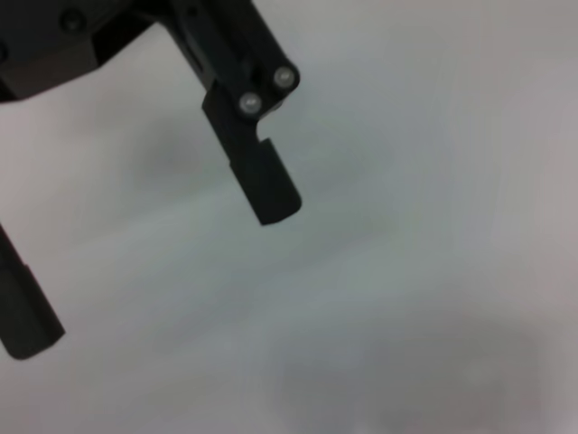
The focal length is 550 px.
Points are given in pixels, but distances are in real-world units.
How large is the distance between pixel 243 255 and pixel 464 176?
0.09 meters

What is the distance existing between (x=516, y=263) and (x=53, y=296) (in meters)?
0.18

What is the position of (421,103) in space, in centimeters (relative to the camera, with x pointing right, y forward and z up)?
(5.0, 21.7, 4.5)

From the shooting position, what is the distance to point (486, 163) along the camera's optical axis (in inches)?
8.19

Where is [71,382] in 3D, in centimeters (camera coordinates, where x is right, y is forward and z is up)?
(-8.5, 21.1, -6.3)

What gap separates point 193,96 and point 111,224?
6.3 centimetres

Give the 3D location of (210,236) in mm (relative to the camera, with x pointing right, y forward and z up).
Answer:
(-33, 216, -7)

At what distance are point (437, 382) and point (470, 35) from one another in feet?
0.44

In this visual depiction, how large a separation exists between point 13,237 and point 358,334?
0.15 metres

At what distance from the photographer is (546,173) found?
0.670 ft

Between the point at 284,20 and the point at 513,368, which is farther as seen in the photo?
the point at 284,20

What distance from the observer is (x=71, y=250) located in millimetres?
223

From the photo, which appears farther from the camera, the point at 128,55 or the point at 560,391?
the point at 128,55

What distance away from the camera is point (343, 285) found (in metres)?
0.20

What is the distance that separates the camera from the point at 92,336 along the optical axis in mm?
214

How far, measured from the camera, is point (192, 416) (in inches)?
7.93

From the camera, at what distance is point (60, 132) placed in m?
0.24

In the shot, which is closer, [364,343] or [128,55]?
[364,343]

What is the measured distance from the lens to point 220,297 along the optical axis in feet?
0.69

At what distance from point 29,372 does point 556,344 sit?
196 mm

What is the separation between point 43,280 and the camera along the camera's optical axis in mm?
222
